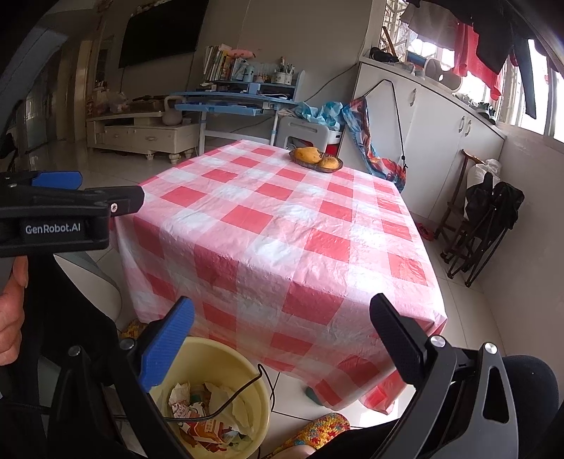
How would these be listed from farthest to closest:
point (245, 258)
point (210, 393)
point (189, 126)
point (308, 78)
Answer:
point (189, 126)
point (308, 78)
point (210, 393)
point (245, 258)

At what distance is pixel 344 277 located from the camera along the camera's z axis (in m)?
0.227

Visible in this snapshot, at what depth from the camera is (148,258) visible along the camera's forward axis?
0.287 meters

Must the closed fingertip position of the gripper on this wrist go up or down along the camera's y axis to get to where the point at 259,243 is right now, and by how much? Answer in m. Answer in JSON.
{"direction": "up", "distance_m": 0.029}

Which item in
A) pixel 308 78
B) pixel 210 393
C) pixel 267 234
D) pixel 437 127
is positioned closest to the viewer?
pixel 267 234

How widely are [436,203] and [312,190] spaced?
1369mm

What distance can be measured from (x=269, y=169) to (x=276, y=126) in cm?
104.8

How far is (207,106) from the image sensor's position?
1050mm

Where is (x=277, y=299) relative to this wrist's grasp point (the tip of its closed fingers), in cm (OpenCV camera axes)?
(-0.5, 3.2, 10.3)

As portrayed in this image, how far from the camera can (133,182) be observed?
47.34 inches

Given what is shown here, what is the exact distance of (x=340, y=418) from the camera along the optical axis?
37.5 cm

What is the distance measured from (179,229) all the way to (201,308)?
5.50 inches

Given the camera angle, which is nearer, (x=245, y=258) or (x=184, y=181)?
(x=245, y=258)

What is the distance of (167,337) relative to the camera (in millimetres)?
78

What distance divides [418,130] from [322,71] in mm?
791

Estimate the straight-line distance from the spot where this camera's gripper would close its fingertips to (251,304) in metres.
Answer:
0.138

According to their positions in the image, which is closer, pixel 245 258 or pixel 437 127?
pixel 245 258

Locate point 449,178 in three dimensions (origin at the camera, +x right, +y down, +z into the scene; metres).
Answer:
(1.178, -0.408, 1.149)

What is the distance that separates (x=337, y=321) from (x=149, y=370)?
8.11 inches

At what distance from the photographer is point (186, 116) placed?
1511 millimetres

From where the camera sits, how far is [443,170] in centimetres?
114.1

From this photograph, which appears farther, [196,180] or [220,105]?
[220,105]

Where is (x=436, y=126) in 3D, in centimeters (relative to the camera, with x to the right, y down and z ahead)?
(100.3, -71.4, 100.9)

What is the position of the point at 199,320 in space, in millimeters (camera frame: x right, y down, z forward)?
(-144, 145, 341)

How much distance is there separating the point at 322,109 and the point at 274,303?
130.9cm

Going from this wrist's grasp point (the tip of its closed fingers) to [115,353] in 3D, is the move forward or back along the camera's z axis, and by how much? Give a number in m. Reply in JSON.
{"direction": "back", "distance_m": 0.073}

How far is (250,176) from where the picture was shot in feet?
1.379
